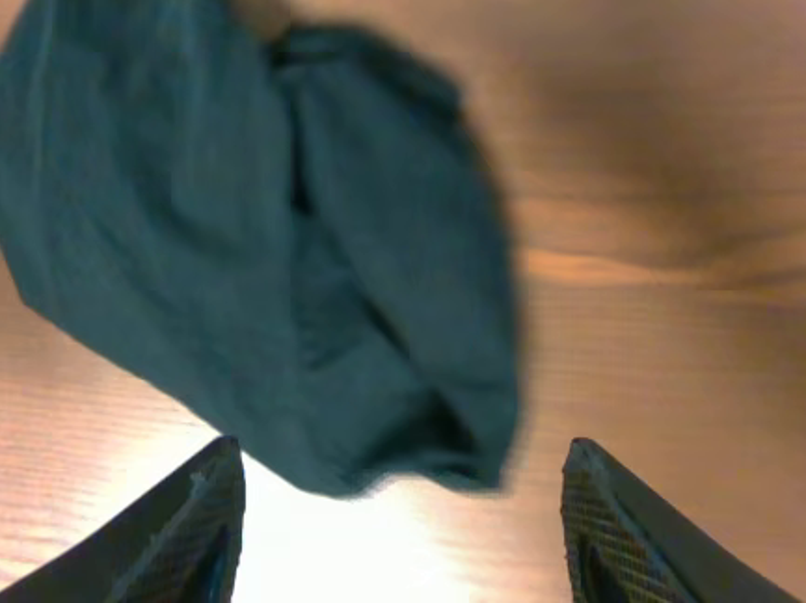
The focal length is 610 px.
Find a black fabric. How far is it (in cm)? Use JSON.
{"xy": [220, 185], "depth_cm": 31.0}
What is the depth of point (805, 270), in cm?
32.8
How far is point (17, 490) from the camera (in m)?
0.313
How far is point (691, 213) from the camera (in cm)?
33.0
